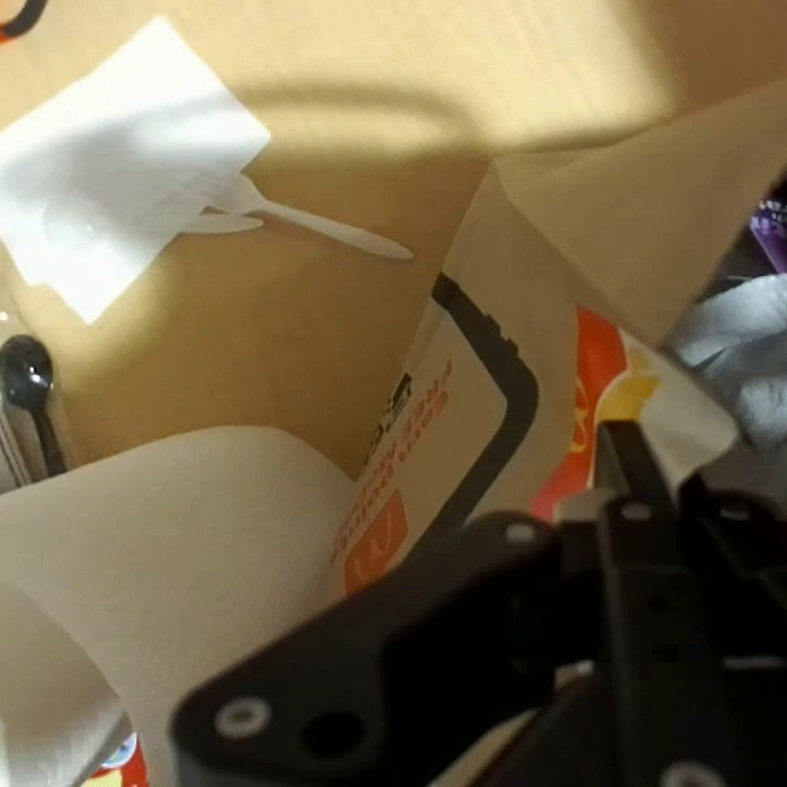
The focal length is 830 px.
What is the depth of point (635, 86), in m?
0.484
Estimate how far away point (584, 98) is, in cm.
48.7
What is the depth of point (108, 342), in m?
0.531
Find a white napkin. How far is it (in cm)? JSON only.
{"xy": [114, 160], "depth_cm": 51.8}
